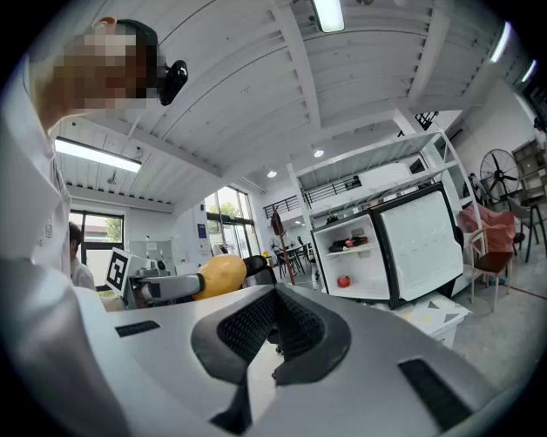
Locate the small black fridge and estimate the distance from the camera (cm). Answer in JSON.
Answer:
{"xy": [358, 258], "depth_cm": 75.6}

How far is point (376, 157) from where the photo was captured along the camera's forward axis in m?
1.22

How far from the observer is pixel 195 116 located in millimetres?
1203

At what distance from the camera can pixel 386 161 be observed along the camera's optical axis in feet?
4.48

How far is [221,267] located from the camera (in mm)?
179

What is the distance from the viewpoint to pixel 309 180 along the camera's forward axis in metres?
1.49

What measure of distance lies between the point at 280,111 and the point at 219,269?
2.04 metres

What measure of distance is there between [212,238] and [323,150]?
206.54 inches

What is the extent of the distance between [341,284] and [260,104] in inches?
79.39

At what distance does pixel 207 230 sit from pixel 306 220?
3601 millimetres

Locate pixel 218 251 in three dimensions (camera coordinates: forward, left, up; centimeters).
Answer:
(382.4, 170.4, -100.5)

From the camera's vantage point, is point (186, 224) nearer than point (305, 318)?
No

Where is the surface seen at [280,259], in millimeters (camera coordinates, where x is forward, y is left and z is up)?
(4074, -206, -1319)

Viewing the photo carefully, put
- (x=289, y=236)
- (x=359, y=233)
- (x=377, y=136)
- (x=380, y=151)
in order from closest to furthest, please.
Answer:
(x=359, y=233), (x=380, y=151), (x=377, y=136), (x=289, y=236)

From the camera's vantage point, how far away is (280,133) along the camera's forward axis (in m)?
1.90

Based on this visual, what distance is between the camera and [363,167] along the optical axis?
1447mm

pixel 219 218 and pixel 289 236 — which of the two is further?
pixel 289 236

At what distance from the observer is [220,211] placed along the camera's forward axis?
477.7 centimetres
